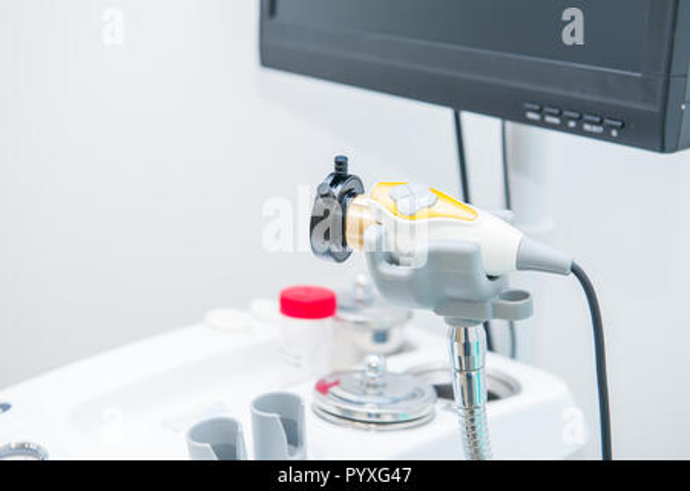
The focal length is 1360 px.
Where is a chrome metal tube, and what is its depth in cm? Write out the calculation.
Location: (469, 387)
Opposite edges: (463, 326), (477, 459)
Size in pixels = sqrt((477 - 463)^2 + (459 - 326)^2) = 134 px
Real size ≈ 8.9 cm
Distance = focal length * real size / size in pixels = 1360 * 8.9 / 134 = 90.3 cm
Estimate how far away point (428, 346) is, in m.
1.348
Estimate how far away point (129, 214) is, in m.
1.472
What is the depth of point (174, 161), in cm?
149.1
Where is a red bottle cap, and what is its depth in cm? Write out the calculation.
Location: (307, 303)
Opposite edges: (281, 301), (335, 304)
Size in pixels = sqrt((335 - 281)^2 + (304 - 301)^2) = 54 px
Real size ≈ 5.0 cm
Distance = focal length * real size / size in pixels = 1360 * 5.0 / 54 = 125.9 cm
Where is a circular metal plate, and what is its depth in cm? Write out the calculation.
Location: (374, 399)
Opposite edges: (315, 396), (434, 402)
Size in pixels = sqrt((434 - 315)^2 + (402 - 396)^2) = 119 px
Real size ≈ 10.2 cm
Distance = focal length * real size / size in pixels = 1360 * 10.2 / 119 = 116.6 cm
